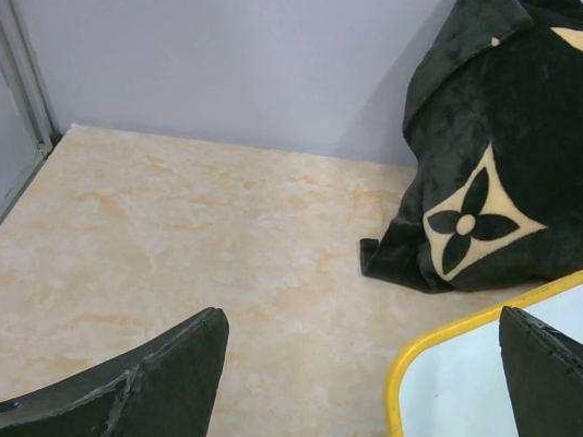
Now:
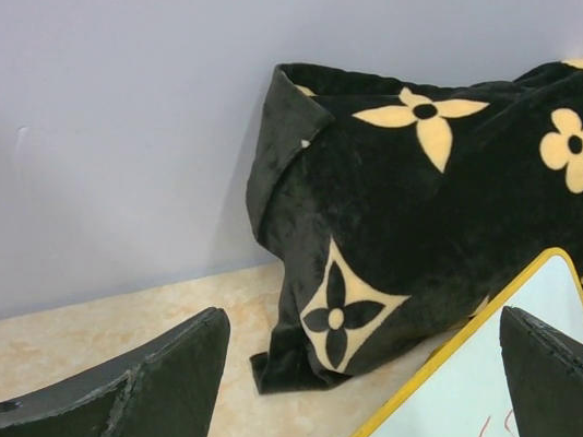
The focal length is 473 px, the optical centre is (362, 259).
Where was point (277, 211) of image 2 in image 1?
[437, 105]
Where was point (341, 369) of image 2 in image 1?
[448, 277]
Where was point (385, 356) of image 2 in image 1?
[494, 281]
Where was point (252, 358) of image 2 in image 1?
[362, 241]
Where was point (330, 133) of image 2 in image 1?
[523, 39]
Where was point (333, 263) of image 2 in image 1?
[483, 169]
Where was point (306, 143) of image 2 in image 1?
[496, 42]
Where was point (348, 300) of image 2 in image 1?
[485, 210]
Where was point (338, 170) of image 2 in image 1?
[521, 78]
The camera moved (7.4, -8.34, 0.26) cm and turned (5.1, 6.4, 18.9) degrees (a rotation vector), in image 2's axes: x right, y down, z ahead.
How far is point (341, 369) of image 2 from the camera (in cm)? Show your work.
Same point in image 1: (448, 277)
Lens distortion: small
Corrected for the turn = (448, 277) rotated by (-5.1, -6.4, -18.9) degrees = (403, 298)
Shift in y = 298 - 369 = -71 px
Pixels from centre = 298 - 259 = 39 px
Depth = (focal length · move down - pixels from centre · move ahead) / shift = (473 · (-8.34) - 39 · 0.26) / (-71) = (-3944.82 - 10.14) / (-71) = -3954.96 / (-71) = 55.7 cm
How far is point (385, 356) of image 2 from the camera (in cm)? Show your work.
Same point in image 1: (494, 281)
Lens distortion: small
Corrected for the turn = (494, 281) rotated by (-5.1, -6.4, -18.9) degrees = (447, 287)
Shift in y = 287 - 356 = -69 px
Pixels from centre = 287 - 259 = 28 px
Depth = (focal length · move down - pixels from centre · move ahead) / shift = (473 · (-8.34) - 28 · 0.26) / (-69) = (-3944.82 - 7.28) / (-69) = -3952.1 / (-69) = 57.3 cm
